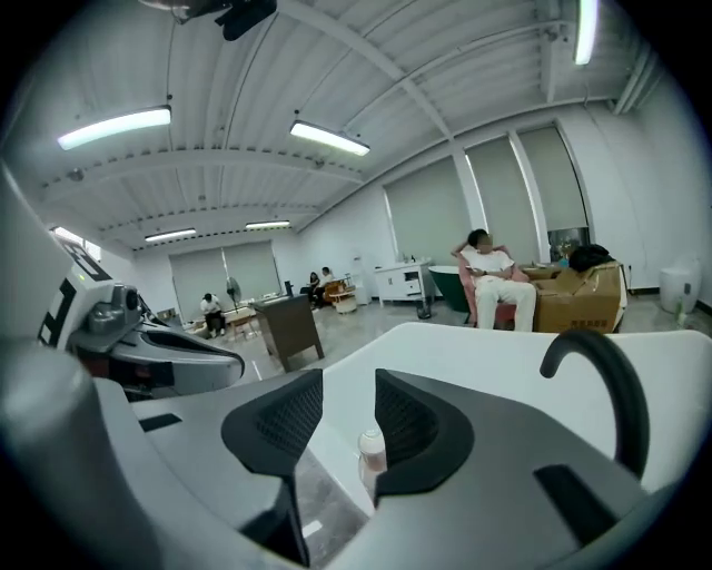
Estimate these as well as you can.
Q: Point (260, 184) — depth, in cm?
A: approximately 269.1 centimetres
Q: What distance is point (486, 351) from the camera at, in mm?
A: approximately 533 millimetres
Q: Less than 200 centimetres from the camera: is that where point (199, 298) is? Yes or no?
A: no
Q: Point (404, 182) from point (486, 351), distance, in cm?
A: approximately 341.1 centimetres
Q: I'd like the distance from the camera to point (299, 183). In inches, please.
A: approximately 121.5 inches
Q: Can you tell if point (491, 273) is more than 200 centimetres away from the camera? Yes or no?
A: no
